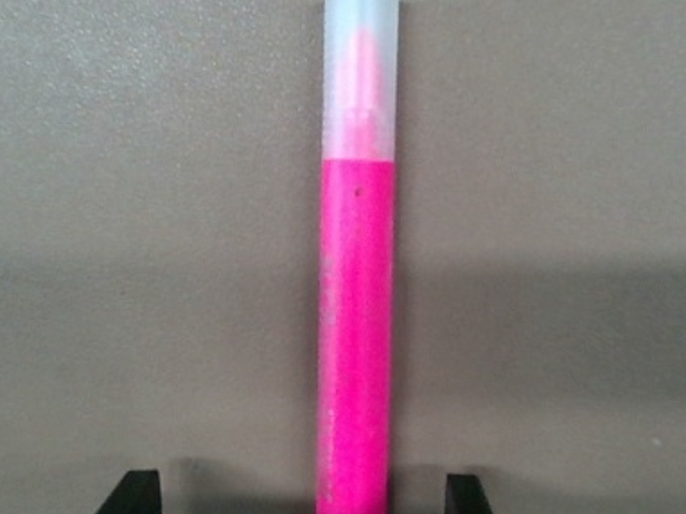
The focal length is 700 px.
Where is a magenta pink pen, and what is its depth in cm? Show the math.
Location: (356, 243)
Edge pixels: (320, 291), (390, 292)
Apparent size = √((390 - 320)² + (292 - 291)²) = 70 px
Physical size ≈ 1.5 cm
Depth = focal length · physical size / apparent size = 700 · 1.5 / 70 = 15.0 cm
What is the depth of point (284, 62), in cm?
15.2
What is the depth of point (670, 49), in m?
0.146
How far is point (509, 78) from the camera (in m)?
0.149
